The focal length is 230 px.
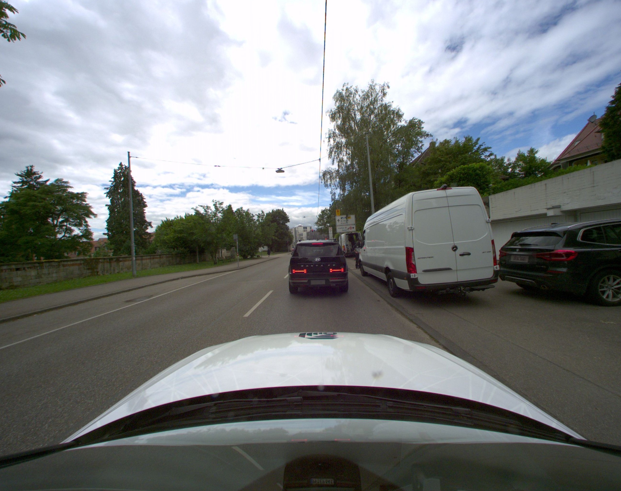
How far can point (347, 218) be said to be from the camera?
2394 cm

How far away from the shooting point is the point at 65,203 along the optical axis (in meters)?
38.7

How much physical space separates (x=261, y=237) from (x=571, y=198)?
3212 cm

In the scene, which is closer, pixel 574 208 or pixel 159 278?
pixel 574 208

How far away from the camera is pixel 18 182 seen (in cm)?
6013

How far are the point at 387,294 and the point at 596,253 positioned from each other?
4228 mm

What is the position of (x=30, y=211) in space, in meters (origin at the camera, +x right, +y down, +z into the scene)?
(-39.94, -4.77, 34.08)

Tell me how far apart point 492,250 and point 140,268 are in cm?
2489

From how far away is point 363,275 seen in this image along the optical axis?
423 inches

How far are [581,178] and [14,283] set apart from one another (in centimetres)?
2478

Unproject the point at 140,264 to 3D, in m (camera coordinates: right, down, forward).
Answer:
(-15.06, 1.70, 21.03)

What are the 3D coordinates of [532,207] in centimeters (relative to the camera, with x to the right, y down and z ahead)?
(948, -160, 976)

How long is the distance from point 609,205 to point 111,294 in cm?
1884

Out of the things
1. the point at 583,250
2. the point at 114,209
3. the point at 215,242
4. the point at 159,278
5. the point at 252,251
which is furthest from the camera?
the point at 114,209

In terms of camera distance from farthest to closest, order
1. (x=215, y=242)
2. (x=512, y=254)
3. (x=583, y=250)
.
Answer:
(x=215, y=242)
(x=512, y=254)
(x=583, y=250)

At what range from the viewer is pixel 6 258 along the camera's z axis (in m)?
43.4

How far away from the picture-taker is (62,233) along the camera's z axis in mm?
44030

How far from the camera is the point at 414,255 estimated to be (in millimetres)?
5066

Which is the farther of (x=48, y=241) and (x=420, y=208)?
(x=48, y=241)

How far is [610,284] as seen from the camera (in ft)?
14.5

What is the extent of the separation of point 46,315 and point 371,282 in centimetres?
1028

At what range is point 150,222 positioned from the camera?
50163 mm

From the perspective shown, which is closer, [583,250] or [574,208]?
[583,250]
